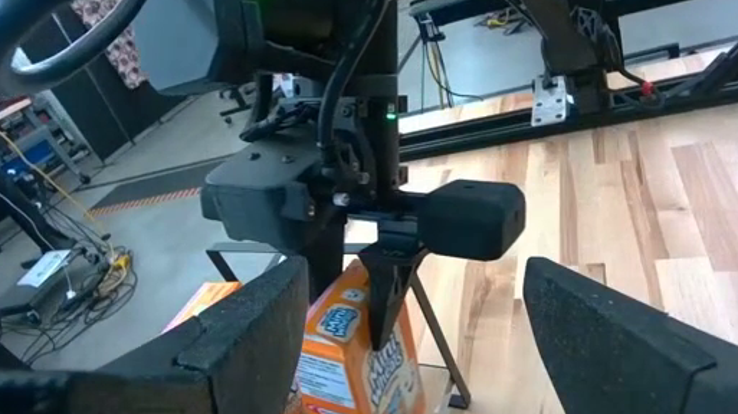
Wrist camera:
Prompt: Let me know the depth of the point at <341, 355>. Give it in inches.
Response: Close to 10.0 in.

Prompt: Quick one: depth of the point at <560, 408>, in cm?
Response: About 36.8 cm from the camera.

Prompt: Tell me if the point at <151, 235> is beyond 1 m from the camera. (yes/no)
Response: yes

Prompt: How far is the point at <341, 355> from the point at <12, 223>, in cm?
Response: Roughly 492.9 cm in a straight line.

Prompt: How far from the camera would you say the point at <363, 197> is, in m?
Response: The depth is 0.244 m.

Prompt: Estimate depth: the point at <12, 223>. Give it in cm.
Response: Approximately 408.0 cm.

